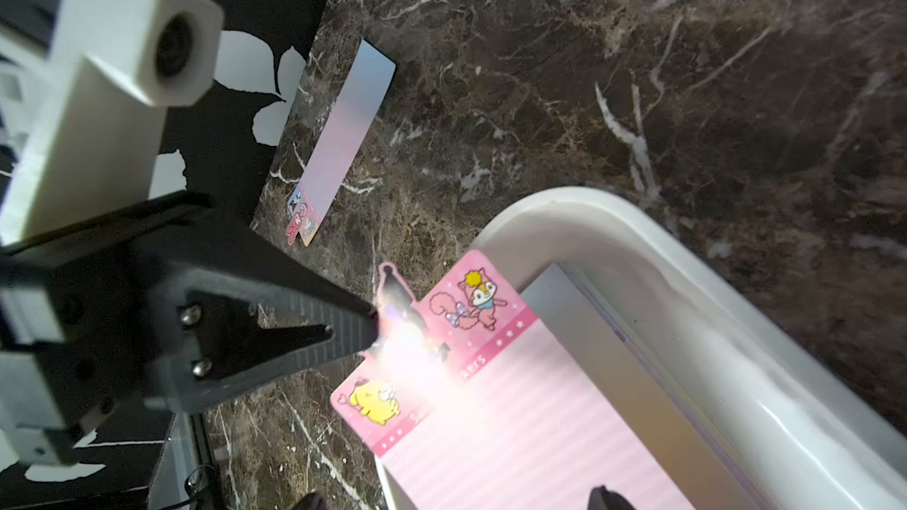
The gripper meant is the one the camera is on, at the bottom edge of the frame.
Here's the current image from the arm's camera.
- what's the forward distance to the stickers @ 533,471 from the fingertips along the gripper's axis
Use a full sentence.
- The approach depth from the fingertips to the stickers @ 533,471 is about 1.5 inches.
- Which way, and how far, should the hand shift sideways to be centered on the stickers @ 533,471? Use a full sentence.
- The side-to-side move that centers the gripper on the stickers @ 533,471 is 1.2 inches to the right.
